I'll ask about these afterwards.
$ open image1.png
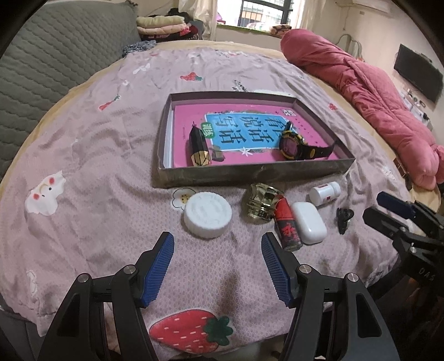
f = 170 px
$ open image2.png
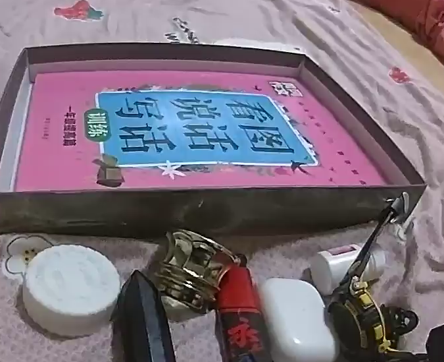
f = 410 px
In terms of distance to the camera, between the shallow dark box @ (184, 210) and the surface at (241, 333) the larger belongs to the shallow dark box @ (184, 210).
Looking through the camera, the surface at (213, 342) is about 0.20 metres away.
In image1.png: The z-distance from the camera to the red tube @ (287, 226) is 0.18 metres.
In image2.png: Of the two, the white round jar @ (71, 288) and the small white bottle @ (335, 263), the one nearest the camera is the white round jar.
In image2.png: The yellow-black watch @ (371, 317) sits 0.20 metres from the camera.
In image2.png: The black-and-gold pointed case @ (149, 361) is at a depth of 0.17 metres.
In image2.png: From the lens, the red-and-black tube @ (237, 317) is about 0.21 metres away.
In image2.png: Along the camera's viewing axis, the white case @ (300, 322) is 0.21 metres out.
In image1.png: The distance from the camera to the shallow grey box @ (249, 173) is 0.20 metres.
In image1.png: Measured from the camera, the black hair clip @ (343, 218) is 0.19 metres away.
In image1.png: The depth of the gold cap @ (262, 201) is 0.18 metres.
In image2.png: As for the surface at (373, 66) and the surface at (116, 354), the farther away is the surface at (373, 66).
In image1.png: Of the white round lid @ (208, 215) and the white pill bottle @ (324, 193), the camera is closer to the white round lid.
